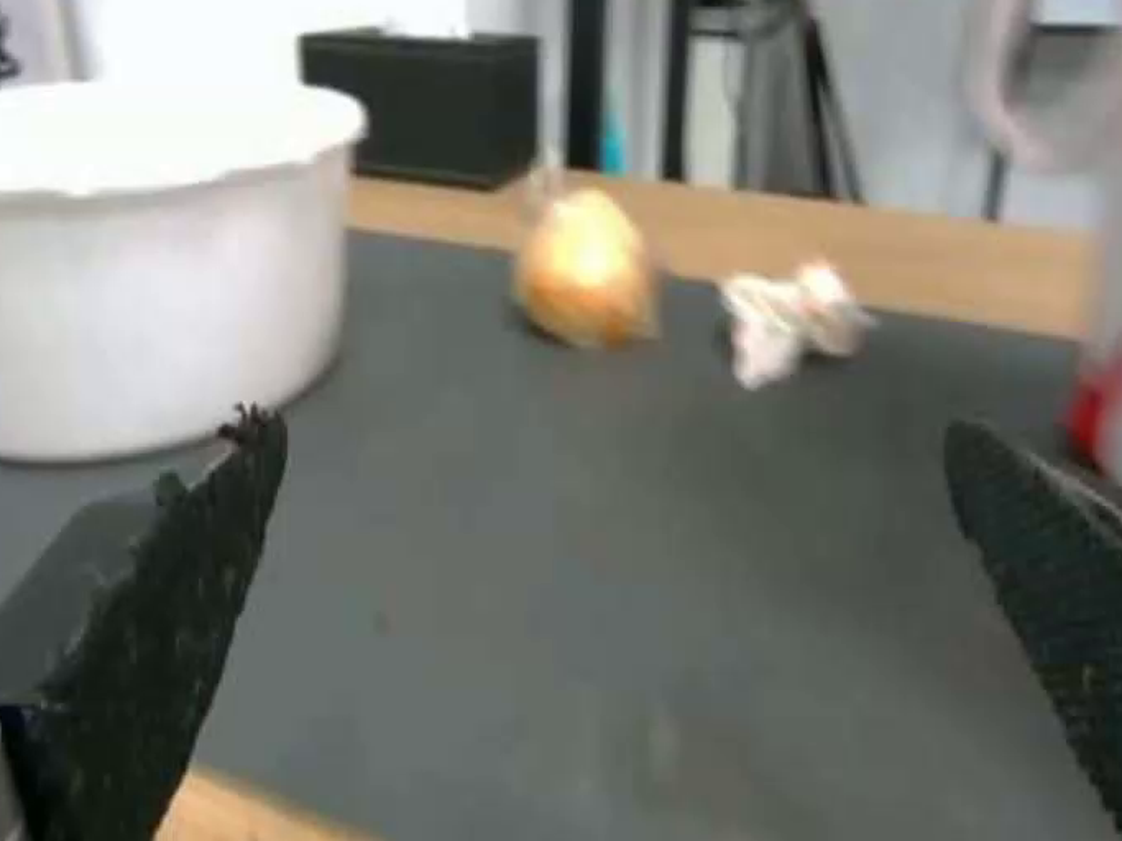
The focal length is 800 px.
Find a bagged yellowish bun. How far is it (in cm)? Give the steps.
Location: (583, 270)
Edges: (516, 267), (652, 267)
Apparent span = 652 - 516 = 136 px
Physical span ≈ 7.4 cm
Depth = focal length * physical span / apparent span = 800 * 7.4 / 136 = 43.5 cm
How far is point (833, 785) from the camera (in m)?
0.215
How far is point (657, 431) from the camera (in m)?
0.368
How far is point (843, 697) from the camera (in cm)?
24.1
